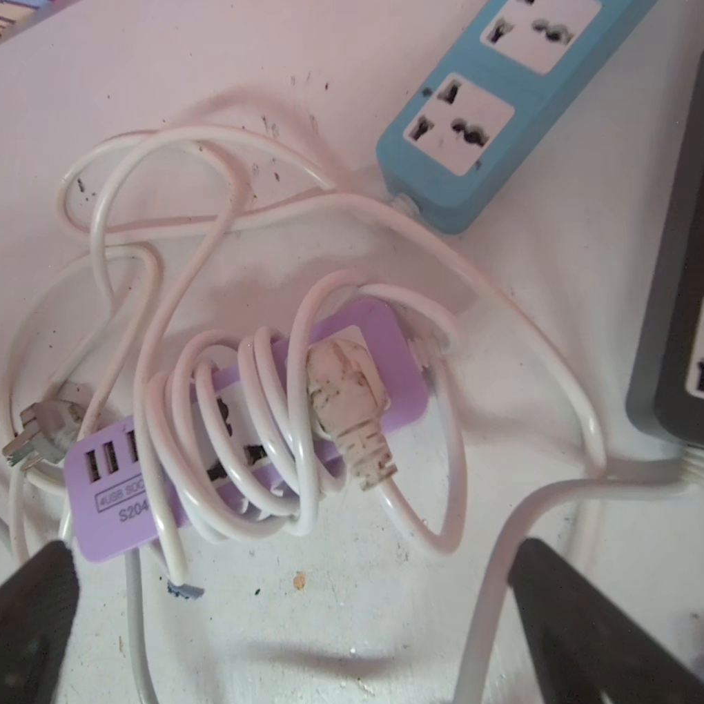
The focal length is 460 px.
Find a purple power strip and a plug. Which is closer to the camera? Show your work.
Purple power strip: at (103, 474), depth ~ 20.8 cm
Plug: at (347, 405), depth ~ 15.6 cm
Compare the depths: 15.6 < 20.8
Closer: plug
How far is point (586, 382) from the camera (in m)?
0.20
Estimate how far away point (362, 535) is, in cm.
21.7
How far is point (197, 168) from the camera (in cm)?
29.1
